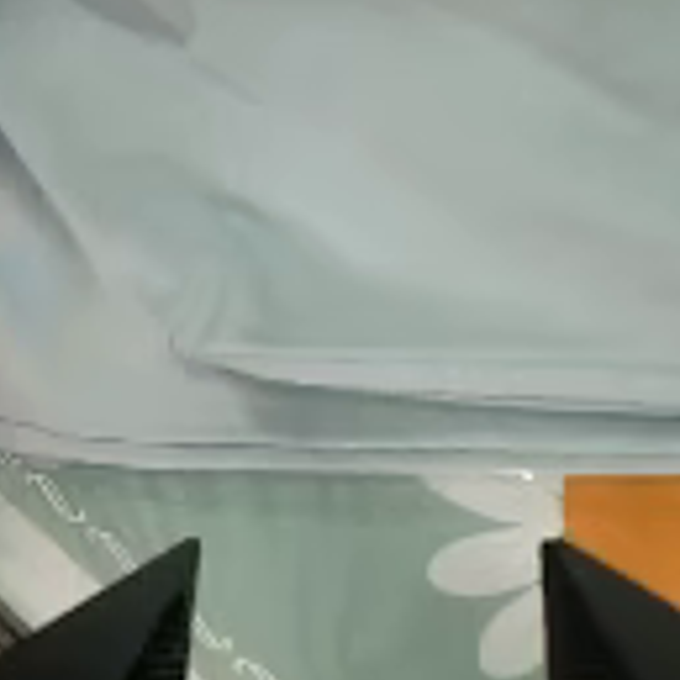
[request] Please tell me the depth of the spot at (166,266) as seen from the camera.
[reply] 30.3 centimeters.
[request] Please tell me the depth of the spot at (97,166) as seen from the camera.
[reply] 30.6 centimeters.
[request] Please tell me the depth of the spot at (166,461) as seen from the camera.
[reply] 34.0 centimeters.
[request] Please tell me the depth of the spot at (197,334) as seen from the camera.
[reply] 30.0 centimeters.
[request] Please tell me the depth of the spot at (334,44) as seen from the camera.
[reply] 24.6 centimeters.
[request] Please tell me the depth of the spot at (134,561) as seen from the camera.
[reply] 37.8 centimeters.
